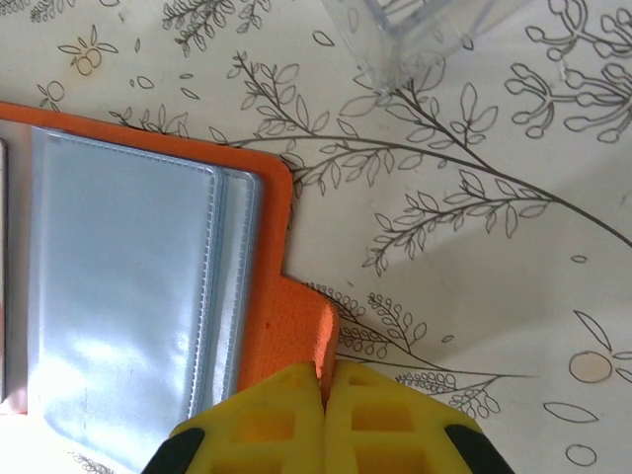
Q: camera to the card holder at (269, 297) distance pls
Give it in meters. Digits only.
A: 0.103
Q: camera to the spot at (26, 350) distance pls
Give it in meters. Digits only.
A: 0.130
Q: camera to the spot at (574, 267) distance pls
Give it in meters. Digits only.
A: 0.085
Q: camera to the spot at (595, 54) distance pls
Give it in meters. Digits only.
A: 0.077
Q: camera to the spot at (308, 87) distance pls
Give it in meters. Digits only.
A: 0.093
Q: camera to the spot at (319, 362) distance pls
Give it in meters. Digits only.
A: 0.099
